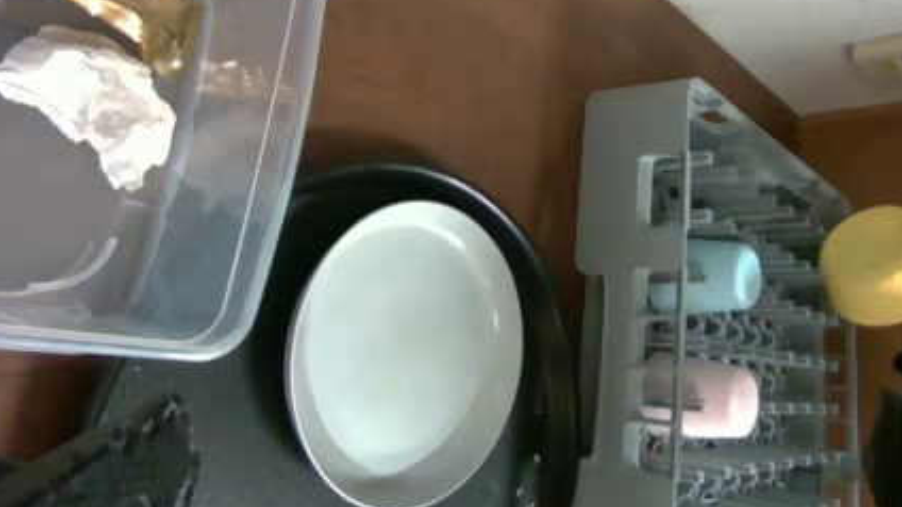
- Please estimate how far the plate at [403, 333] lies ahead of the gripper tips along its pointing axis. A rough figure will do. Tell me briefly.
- 29 cm in the pointing direction.
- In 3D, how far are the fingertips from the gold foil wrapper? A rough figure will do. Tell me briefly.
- About 30 cm.
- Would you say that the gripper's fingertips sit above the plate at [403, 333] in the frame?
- No.
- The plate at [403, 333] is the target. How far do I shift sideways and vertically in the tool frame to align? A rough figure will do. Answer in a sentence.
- Move the gripper 9 cm to the left and 21 cm down.
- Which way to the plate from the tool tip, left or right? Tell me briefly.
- Confirmed: left.
